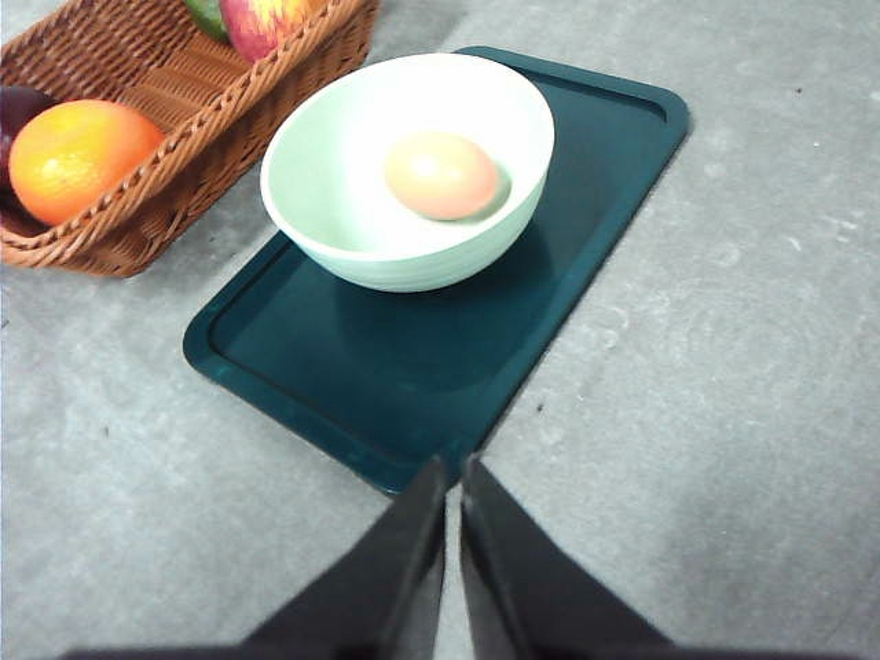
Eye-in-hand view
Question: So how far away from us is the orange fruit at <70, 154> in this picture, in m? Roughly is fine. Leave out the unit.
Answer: 0.31

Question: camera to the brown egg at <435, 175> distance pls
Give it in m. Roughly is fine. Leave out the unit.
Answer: 0.30

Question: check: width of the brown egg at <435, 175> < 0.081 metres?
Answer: yes

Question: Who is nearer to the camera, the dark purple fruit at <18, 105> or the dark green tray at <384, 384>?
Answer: dark green tray

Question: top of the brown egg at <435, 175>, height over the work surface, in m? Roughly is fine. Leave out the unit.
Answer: 0.04

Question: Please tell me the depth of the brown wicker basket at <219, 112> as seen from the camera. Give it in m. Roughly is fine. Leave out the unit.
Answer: 0.32

